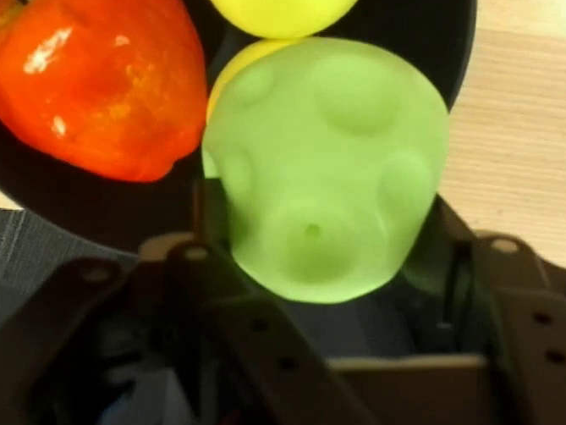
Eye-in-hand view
Prompt: Give me the range from the camera to the glossy red-orange fruit at [89, 64].
Response: 17.7 centimetres

Prompt: Give me the range from the camera to the point at [108, 89].
Response: 18.1 centimetres

Prompt: Give me the range from the camera to the point at [497, 146].
Response: 27.4 centimetres

Prompt: Give me the range from the camera to the point at [214, 193].
Response: 14.8 centimetres

Prompt: Give me the range from the camera to the pale green fruit at [328, 140].
Response: 13.8 centimetres

Prompt: Give me the range from the camera to the point at [9, 90].
Response: 17.9 centimetres

Prompt: Give me the range from the camera to the point at [351, 280].
Response: 14.3 centimetres

Prompt: Is the point at [160, 165] in excess of 13 centimetres from the lens? Write 1 for yes and 0 for no.
Response: 1

